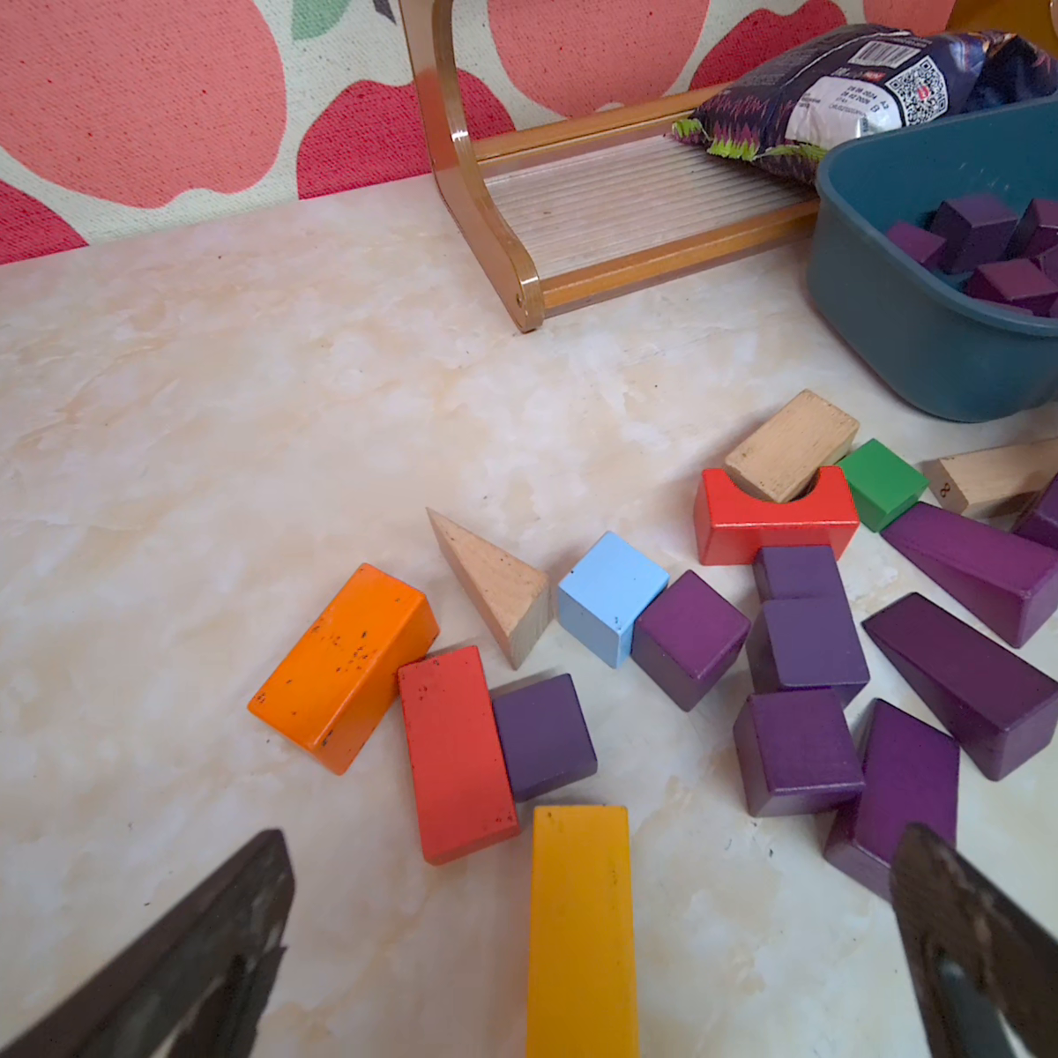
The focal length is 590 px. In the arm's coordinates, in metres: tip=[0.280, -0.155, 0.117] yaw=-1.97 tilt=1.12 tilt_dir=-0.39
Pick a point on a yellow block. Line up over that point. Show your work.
Yellow block: at (583, 918)
Going straight down, the gripper lands at: (589, 916)
Gap right in the picture ≈ -0.002 m
Gap up in the picture ≈ 0.000 m
Picture right, in the arm's axes = (cos(yaw), sin(yaw)) = (cos(-1.97), sin(-1.97)) = (-0.389, -0.921)
Picture up, in the arm's axes = (-sin(yaw), cos(yaw)) = (0.921, -0.389)
Move = gap right * picture right + gap up * picture up = -0.002 * (-0.389, -0.921) + 0.000 * (0.921, -0.389) = (0.001, 0.002) m
Target = tip + move = (0.280, -0.155) + (0.001, 0.002) = (0.281, -0.153) m
Distance to move = sqrt(0.001^2 + 0.002^2) = 0.002 m
Lined up to begin with (within 0.02 m)? 0.002 < 0.02, so yes
